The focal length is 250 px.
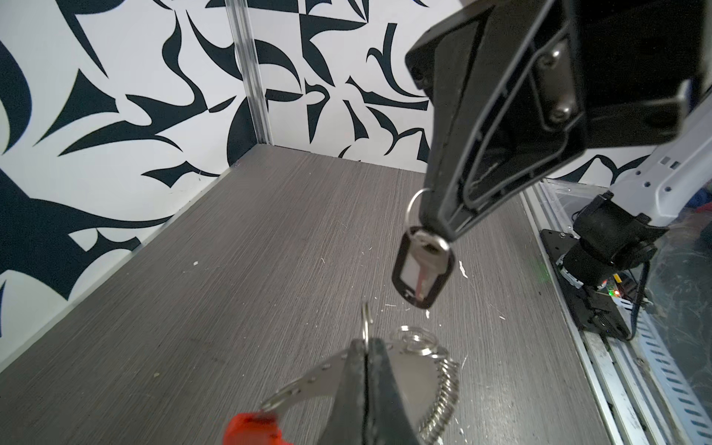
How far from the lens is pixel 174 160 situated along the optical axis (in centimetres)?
51.0

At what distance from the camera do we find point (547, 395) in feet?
1.025

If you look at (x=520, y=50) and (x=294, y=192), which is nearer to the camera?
(x=520, y=50)

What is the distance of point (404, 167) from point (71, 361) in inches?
28.06

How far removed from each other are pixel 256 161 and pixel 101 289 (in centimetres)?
38.4

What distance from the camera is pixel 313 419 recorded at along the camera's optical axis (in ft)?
0.917

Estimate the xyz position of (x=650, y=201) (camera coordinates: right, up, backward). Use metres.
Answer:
(0.365, 0.013, -0.317)

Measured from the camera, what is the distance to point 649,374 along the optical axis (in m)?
0.333

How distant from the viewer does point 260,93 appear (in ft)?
2.263

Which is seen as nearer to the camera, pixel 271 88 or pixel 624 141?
pixel 624 141

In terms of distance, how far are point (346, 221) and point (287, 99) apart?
1.324 feet

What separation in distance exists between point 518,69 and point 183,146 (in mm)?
625

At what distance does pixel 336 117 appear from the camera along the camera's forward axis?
0.696 m

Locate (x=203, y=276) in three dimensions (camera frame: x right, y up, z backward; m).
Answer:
(-0.263, -0.096, -0.401)

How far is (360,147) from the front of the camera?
735 millimetres

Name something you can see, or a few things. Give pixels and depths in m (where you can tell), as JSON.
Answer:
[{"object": "small round silver metal keyring", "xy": [366, 317]}, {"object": "silver link chain", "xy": [447, 384]}, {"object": "black oblong key fob", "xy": [421, 269], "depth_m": 0.096}, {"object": "grey wood-grain bench", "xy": [230, 288], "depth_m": 0.390}]

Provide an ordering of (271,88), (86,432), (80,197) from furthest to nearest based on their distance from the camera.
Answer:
(271,88)
(80,197)
(86,432)

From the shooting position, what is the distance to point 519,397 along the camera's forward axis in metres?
0.309
